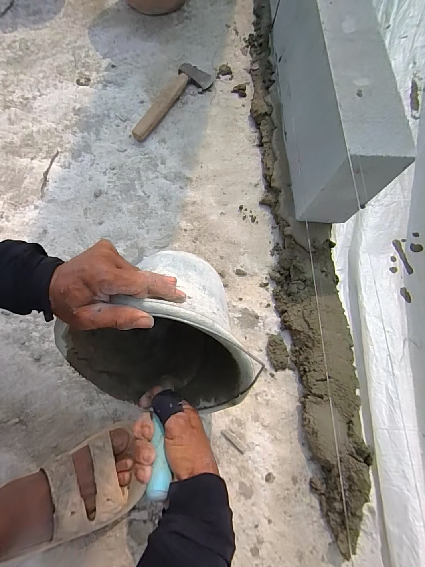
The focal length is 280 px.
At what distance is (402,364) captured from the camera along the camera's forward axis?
2.407 ft

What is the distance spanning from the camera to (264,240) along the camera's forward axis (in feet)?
1.958

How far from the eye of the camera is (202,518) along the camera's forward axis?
282 millimetres

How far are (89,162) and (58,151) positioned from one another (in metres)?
0.084

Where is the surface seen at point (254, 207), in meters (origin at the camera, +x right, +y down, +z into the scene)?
(0.089, -0.168, 0.613)

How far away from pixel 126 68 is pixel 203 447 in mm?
861

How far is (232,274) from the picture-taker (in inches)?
22.38

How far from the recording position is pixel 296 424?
0.505m

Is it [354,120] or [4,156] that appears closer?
[354,120]

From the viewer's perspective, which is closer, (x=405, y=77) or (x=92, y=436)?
(x=92, y=436)

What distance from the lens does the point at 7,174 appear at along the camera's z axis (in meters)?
0.581

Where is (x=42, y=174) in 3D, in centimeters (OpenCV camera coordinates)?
(-37.8, -24.4, 58.4)

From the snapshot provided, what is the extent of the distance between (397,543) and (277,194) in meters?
0.710

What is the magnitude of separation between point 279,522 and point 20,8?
4.375 ft

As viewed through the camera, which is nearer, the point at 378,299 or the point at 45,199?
the point at 45,199

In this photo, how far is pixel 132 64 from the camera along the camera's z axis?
69.7 cm

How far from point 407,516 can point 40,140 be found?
43.13 inches

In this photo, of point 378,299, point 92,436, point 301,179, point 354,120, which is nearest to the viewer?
point 354,120

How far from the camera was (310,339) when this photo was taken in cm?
51.0

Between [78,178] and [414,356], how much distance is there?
0.921 meters

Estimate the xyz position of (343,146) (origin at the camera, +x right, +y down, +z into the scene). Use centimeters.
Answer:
(18.5, -19.7, 40.2)

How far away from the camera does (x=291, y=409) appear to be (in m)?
0.509

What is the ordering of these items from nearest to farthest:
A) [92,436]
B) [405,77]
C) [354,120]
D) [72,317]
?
[72,317] < [354,120] < [92,436] < [405,77]
